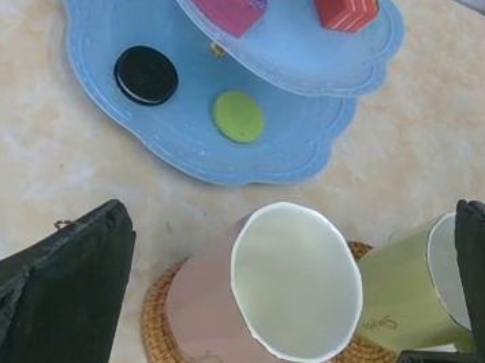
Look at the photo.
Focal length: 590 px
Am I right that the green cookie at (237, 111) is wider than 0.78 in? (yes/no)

yes

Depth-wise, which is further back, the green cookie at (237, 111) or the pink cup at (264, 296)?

the green cookie

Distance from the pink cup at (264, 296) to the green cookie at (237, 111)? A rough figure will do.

16 cm

